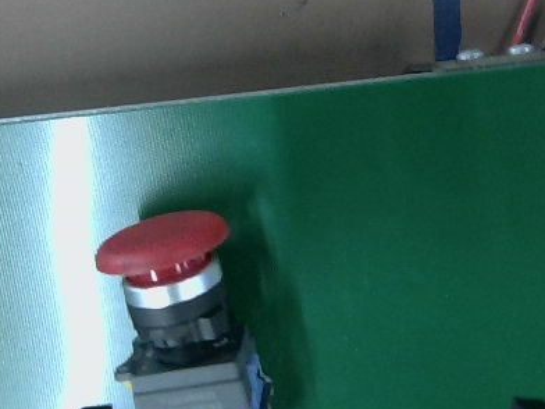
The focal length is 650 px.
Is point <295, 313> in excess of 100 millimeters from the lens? Yes
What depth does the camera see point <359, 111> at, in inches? About 7.5 inches
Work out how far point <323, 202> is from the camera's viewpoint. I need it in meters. About 0.198 meters
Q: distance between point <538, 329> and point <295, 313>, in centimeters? About 7.4 centimeters
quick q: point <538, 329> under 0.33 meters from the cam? Yes
